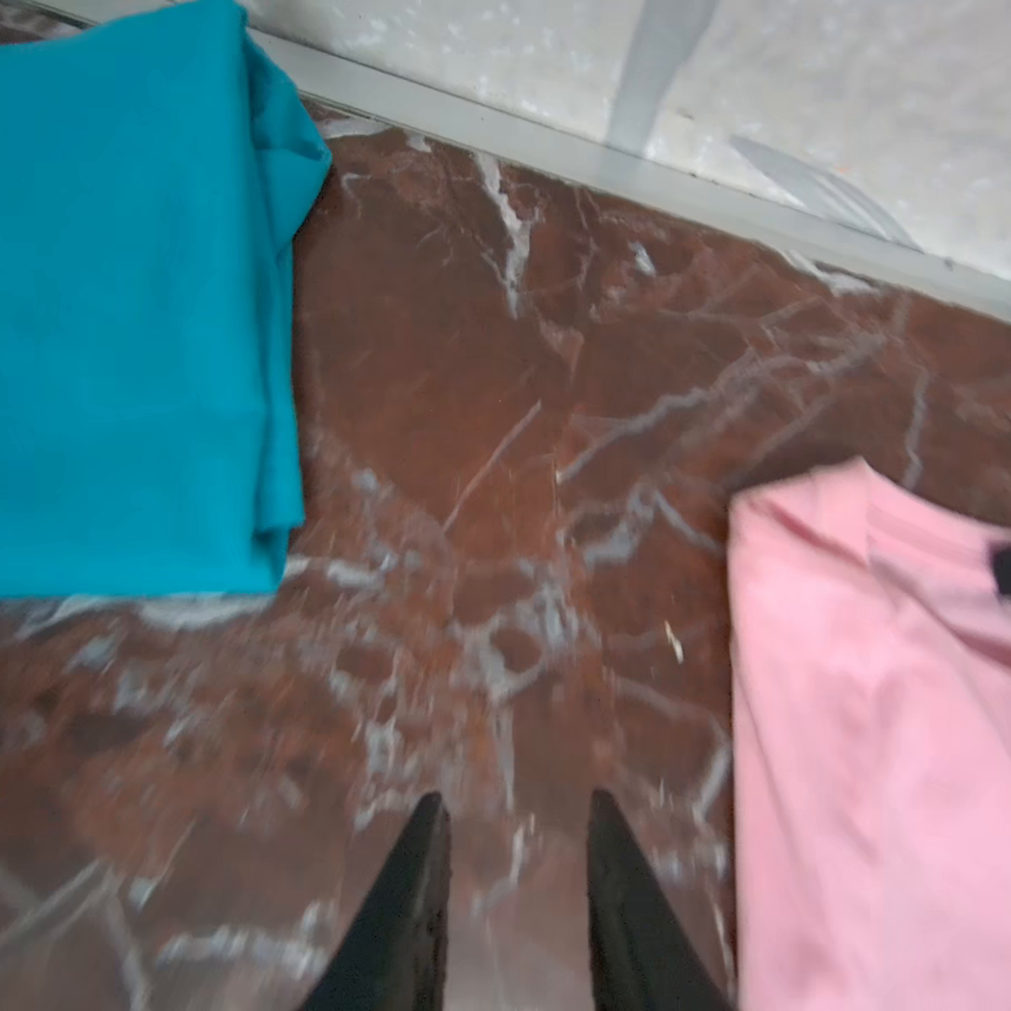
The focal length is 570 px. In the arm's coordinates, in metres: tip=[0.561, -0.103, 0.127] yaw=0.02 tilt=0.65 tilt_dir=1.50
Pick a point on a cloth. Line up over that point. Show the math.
Cloth: pixel (6, 229)
Spot straight below the gripper: (488, 713)
Error right in the picture ≈ -0.166 m
Error up in the picture ≈ 0.156 m
Picture right, in the arm's axes = (cos(yaw), sin(yaw)) = (cos(0.02), sin(0.02)) = (1.000, 0.020)
Picture up, in the arm's axes = (-sin(yaw), cos(yaw)) = (-0.020, 1.000)
Move = error right * picture right + error up * picture up = -0.166 * (1.000, 0.020) + 0.156 * (-0.020, 1.000) = (-0.169, 0.153) m
Target = tip + move = (0.561, -0.103) + (-0.169, 0.153) = (0.392, 0.050) m
Length of the move = sqrt((-0.169)^2 + 0.153^2) = 0.228 m
Lined up to begin with (within 0.02 m)? 0.228 >= 0.02, so no
